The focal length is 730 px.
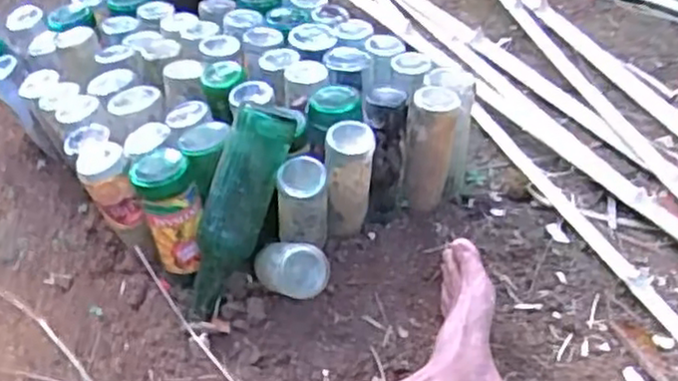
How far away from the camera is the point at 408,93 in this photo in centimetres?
92.3

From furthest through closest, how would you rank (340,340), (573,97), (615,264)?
1. (573,97)
2. (615,264)
3. (340,340)

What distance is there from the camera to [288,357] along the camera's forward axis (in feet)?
2.821

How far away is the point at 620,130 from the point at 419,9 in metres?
0.511

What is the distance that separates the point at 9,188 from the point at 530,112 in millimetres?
865

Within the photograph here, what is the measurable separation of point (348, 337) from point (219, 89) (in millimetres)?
376

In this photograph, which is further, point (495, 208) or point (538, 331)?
point (495, 208)

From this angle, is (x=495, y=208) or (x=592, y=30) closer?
(x=495, y=208)

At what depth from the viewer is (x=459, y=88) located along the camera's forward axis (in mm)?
943

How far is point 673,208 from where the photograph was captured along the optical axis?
1.046 metres

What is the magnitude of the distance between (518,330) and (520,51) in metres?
0.656

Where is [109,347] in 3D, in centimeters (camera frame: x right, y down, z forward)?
(-28.9, 19.7, 91.3)

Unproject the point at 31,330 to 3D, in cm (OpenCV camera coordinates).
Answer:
(-40.5, 18.4, 95.5)

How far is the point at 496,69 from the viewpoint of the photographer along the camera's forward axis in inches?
51.78

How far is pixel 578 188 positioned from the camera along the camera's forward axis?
3.481 ft

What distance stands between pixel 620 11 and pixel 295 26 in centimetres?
73.4

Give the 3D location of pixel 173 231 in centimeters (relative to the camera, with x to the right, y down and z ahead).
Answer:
(-19.7, 4.9, 86.7)

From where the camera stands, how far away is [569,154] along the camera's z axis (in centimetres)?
112.1

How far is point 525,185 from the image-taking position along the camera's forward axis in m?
1.075

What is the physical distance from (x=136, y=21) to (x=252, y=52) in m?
0.240

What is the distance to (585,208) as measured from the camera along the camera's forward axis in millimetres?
1049

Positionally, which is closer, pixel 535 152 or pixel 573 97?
pixel 535 152

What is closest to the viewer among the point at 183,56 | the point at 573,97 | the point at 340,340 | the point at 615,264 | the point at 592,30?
the point at 340,340
